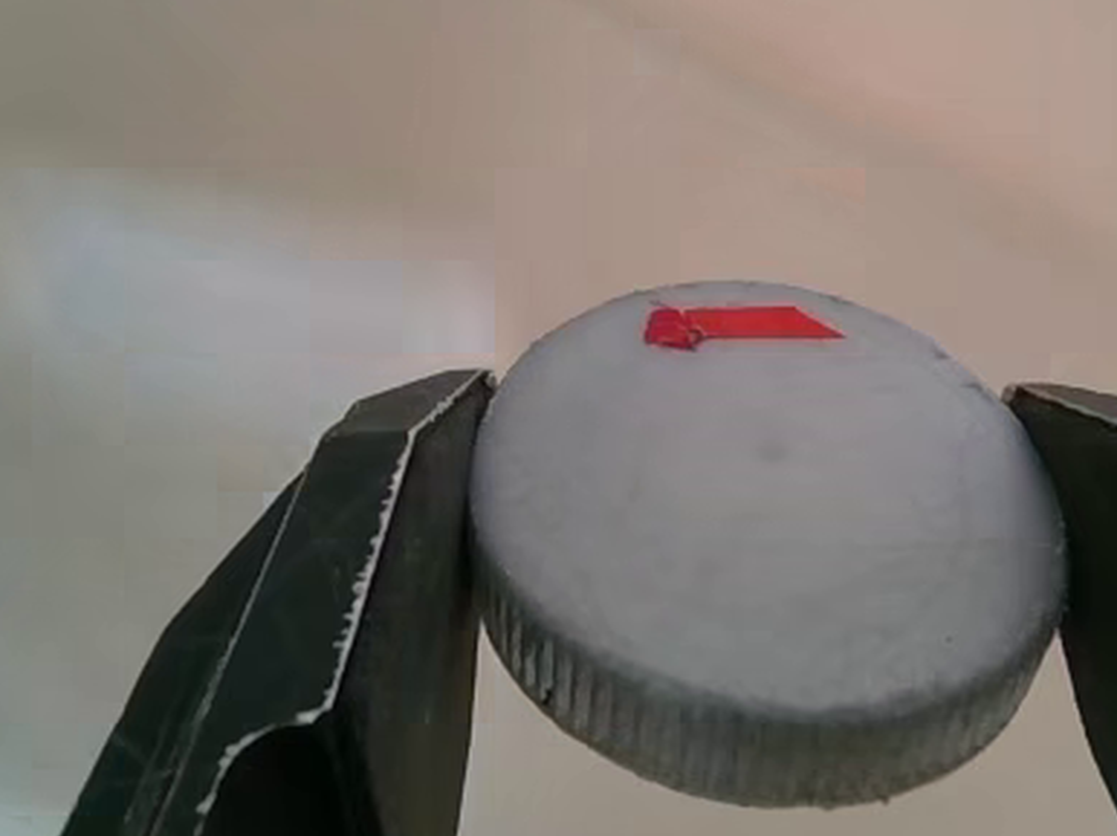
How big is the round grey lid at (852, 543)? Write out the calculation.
True size ≈ 4.3 cm
Edges: (476, 543), (1063, 543)
Size in the image = 1063 − 476 = 587 px
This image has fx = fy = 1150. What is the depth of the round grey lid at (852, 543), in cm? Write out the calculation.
Depth = focal length × true size ÷ size in the image = 1150 × 4.3 ÷ 587 = 8.4 cm
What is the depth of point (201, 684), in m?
0.062
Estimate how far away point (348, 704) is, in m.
0.060
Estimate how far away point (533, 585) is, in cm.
7.8
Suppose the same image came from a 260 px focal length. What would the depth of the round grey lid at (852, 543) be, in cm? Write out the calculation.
Depth = focal length × true size ÷ size in the image = 260 × 4.3 ÷ 587 = 1.9 cm
